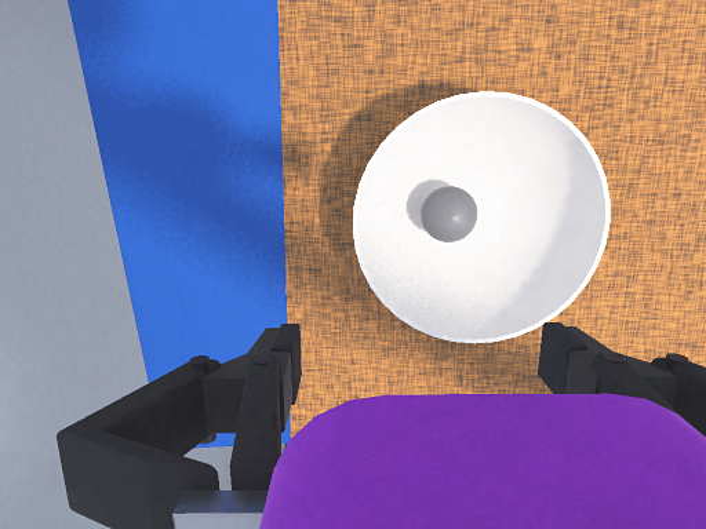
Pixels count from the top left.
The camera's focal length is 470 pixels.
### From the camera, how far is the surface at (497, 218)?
about 37.7 centimetres

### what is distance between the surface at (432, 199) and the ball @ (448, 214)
about 1.8 centimetres

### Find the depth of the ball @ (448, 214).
about 33.6 centimetres

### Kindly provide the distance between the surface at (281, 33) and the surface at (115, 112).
about 14.9 centimetres

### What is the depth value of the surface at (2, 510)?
about 124.4 centimetres

